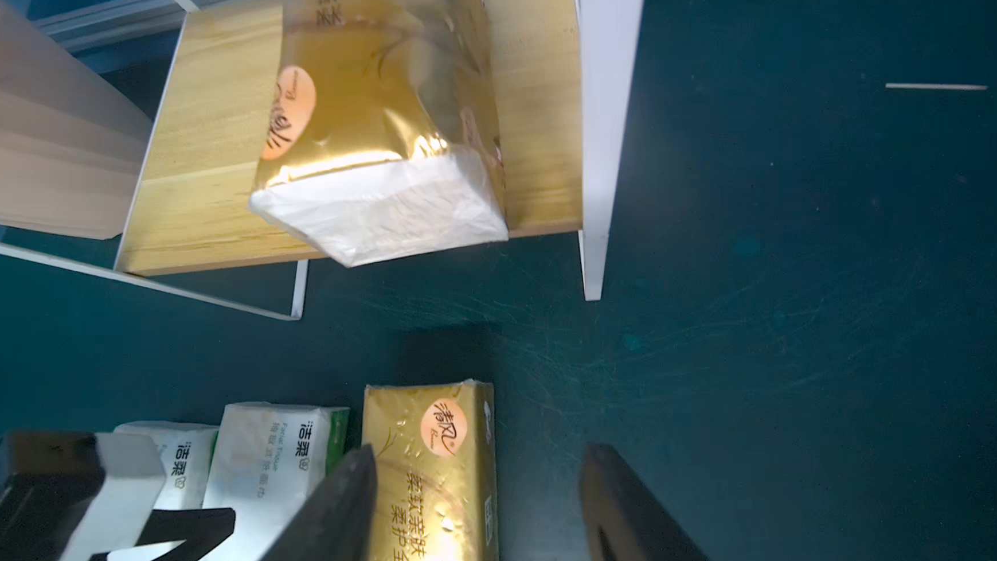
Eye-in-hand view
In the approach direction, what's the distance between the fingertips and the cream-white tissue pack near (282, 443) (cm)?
14.3 cm from the fingertips.
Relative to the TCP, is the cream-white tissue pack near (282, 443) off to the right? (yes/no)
no
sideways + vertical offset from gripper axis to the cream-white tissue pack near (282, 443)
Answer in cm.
Move 14.7 cm left and 16.4 cm down.
